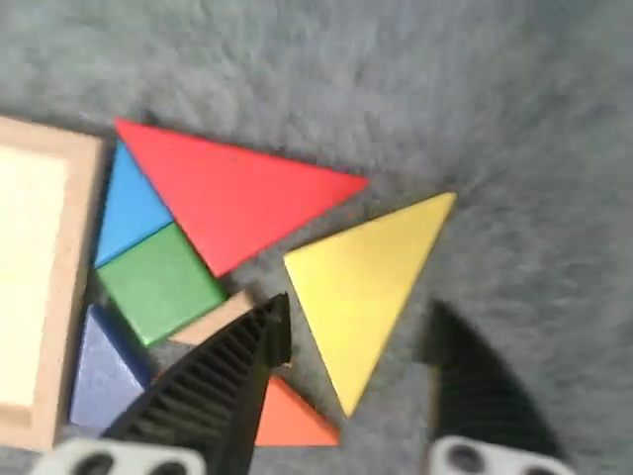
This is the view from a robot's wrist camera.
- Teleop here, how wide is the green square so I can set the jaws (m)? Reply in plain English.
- To grasp the green square, the gripper must open about 0.036 metres.
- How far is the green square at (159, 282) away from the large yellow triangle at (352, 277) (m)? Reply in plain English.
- The distance separating the green square at (159, 282) and the large yellow triangle at (352, 277) is roughly 0.074 metres.
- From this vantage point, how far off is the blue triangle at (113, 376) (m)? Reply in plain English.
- Relative to the camera, the blue triangle at (113, 376) sits at a depth of 0.174 metres.
